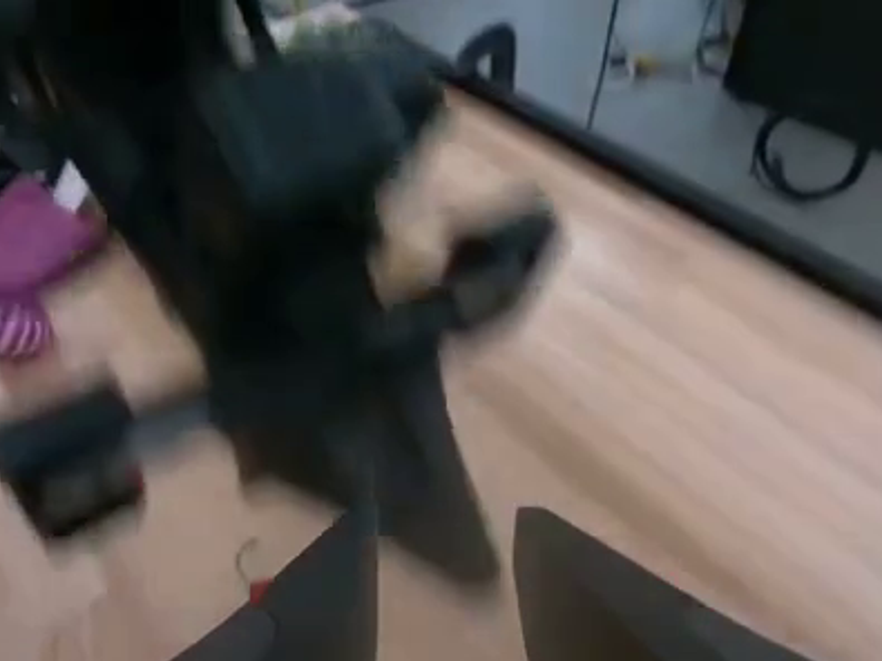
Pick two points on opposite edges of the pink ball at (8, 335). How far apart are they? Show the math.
Actual size ≈ 3.9 cm
Edges: (8, 302), (8, 358)
Apparent size = 358 - 302 = 56 px
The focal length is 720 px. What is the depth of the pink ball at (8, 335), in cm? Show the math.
Depth = focal length * actual size / apparent size = 720 * 3.9 / 56 = 50.1 cm
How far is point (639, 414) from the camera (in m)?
0.474
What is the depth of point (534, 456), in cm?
45.3
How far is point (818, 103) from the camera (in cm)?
222.8
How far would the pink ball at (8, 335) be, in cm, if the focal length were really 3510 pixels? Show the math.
Depth = focal length * actual size / apparent size = 3510 * 3.9 / 56 = 244.4 cm
